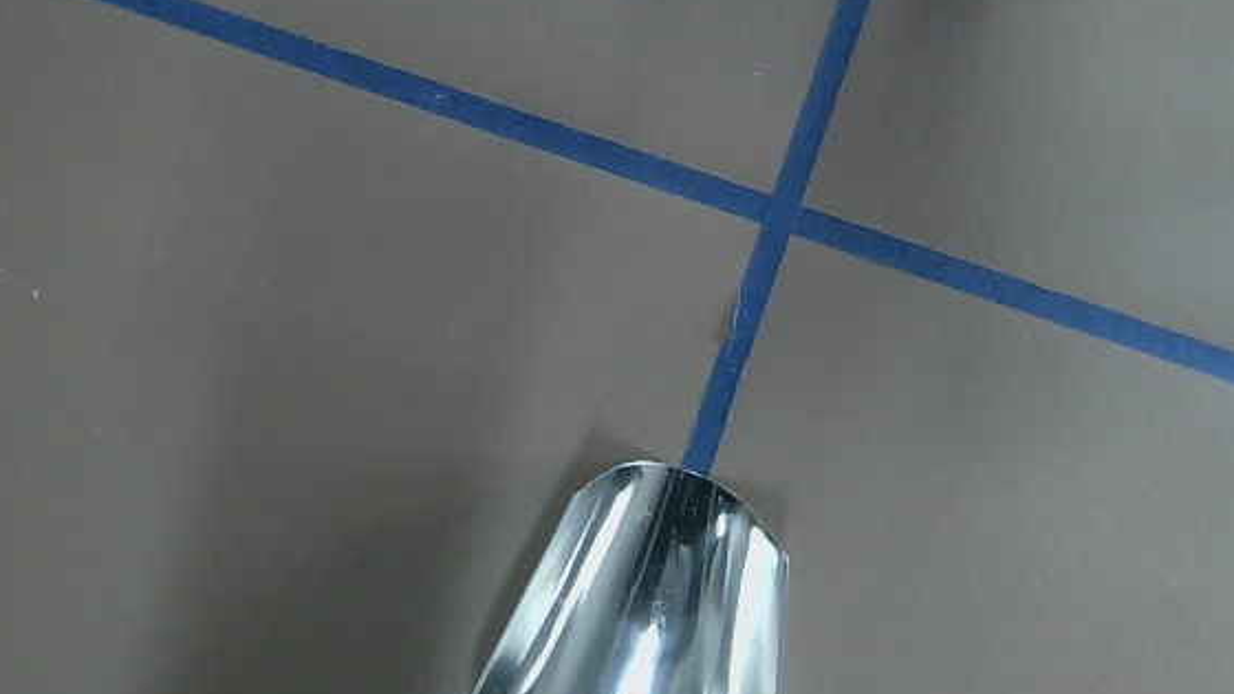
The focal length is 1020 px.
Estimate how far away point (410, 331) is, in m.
0.328
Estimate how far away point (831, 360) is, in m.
0.332
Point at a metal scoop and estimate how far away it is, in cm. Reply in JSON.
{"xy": [624, 692], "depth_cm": 30.2}
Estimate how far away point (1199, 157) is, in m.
0.337
